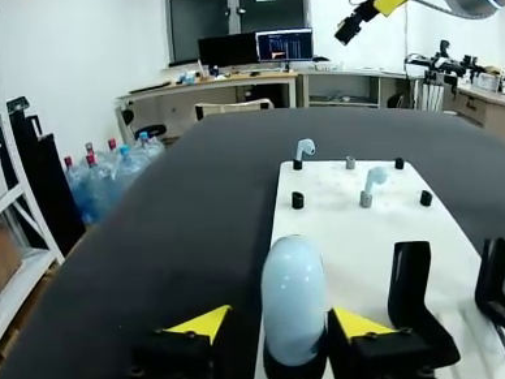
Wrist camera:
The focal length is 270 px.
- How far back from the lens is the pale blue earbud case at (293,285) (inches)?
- 3.6 in
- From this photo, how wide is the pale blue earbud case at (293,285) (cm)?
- 2.4 cm
